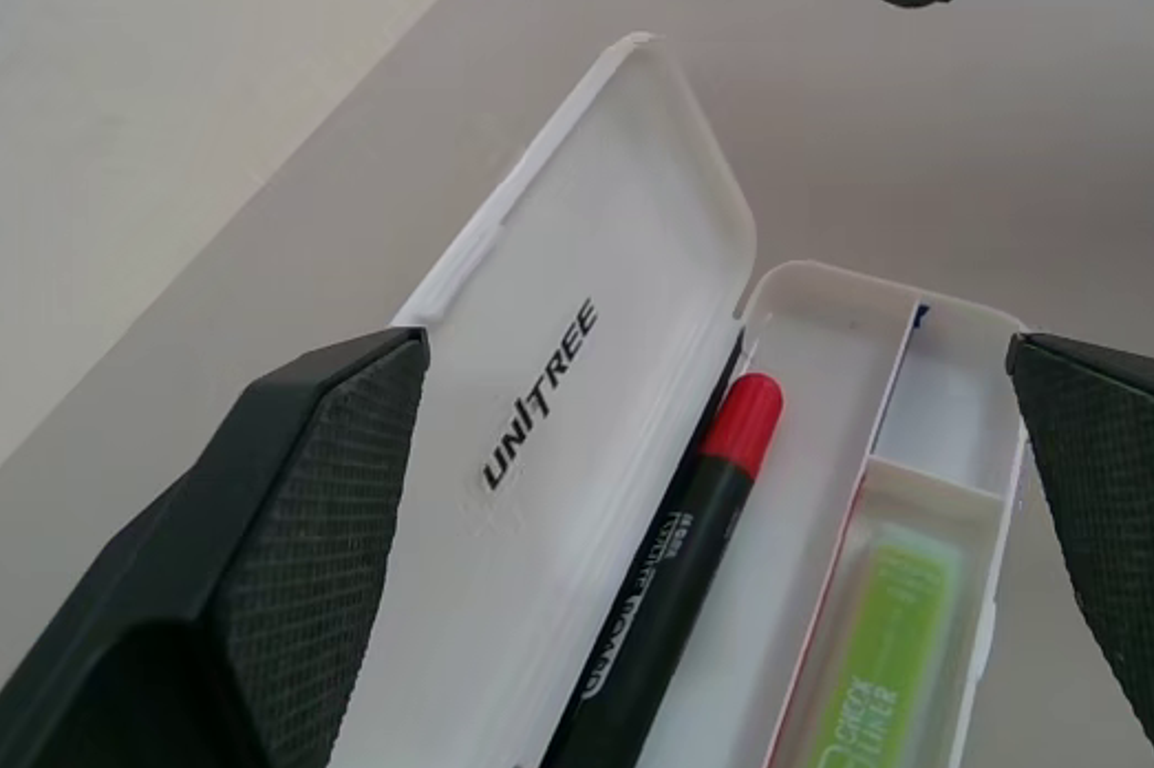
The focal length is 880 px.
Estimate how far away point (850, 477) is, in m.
0.243
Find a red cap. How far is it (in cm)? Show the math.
Pixel: (751, 409)
Opposite edges: (722, 410), (772, 433)
Apparent size = sqrt((772 - 722)**2 + (433 - 410)**2) = 55 px
Actual size ~ 1.6 cm
Distance from the camera = focal length * actual size / apparent size = 880 * 1.6 / 55 = 25.6 cm
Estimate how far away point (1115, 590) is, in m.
0.080
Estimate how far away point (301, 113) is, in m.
0.381
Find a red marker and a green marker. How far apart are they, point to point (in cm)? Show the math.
Red marker: pixel (618, 691), depth ~ 20.3 cm
Green marker: pixel (859, 758), depth ~ 19.7 cm
Difference in the image plane ~ 5.7 cm
Depth difference = 20.3 - 19.7 = 0.6 cm
Total distance = sqrt(difference in the image plane**2 + depth difference**2) = sqrt(5.7**2 + 0.6**2) = 5.7 cm
